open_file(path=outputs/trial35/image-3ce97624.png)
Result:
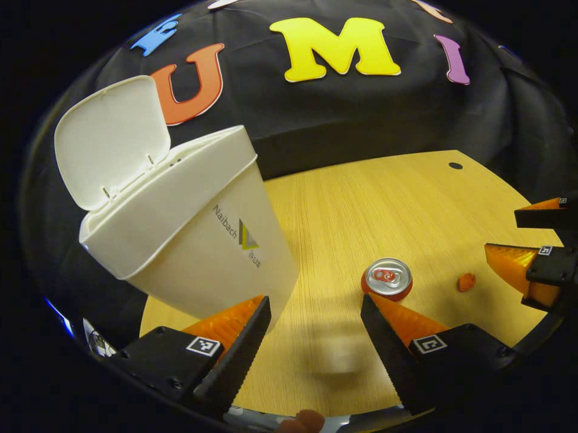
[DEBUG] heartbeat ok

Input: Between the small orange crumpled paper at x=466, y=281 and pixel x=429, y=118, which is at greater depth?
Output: pixel x=429, y=118
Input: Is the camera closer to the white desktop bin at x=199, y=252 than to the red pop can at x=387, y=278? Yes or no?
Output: yes
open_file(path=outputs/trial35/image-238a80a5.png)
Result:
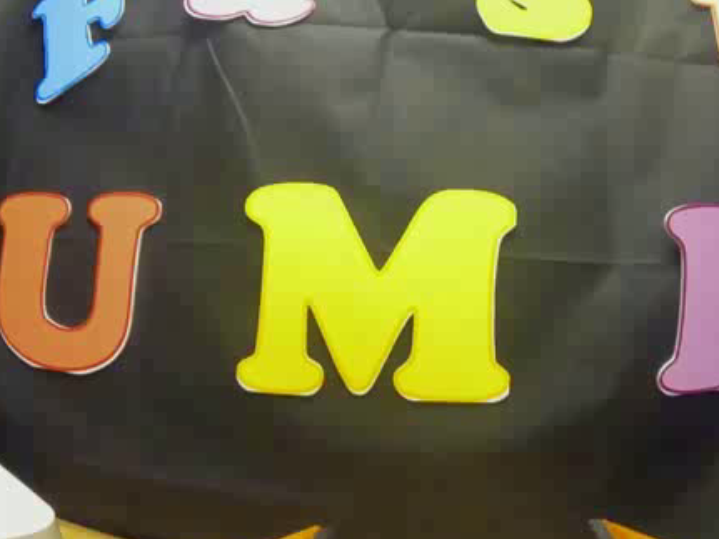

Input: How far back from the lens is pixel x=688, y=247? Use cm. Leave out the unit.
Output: 63.5
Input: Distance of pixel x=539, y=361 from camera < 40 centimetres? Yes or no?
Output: no
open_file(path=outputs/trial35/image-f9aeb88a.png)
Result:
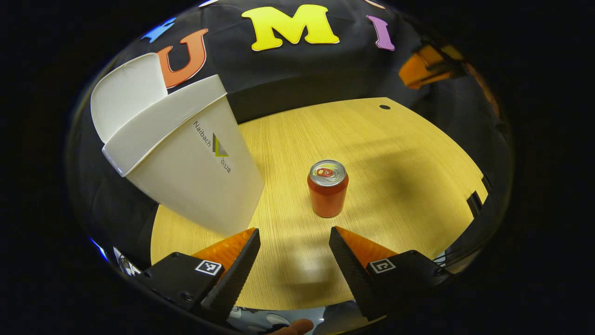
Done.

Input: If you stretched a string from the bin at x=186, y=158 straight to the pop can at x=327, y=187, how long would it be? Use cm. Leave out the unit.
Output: 17.9
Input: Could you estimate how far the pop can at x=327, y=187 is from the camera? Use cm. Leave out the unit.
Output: 18.8
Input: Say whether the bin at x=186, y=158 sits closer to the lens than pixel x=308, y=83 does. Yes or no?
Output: yes
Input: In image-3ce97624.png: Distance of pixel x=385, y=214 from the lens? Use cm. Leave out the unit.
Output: 37.7
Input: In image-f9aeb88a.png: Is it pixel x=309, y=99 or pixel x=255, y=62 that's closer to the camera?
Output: pixel x=255, y=62
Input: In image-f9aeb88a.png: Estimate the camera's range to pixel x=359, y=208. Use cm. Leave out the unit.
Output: 25.6
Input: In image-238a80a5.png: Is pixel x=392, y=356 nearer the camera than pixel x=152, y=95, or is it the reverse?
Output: pixel x=392, y=356
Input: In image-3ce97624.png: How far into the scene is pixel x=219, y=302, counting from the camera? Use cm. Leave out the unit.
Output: 15.9
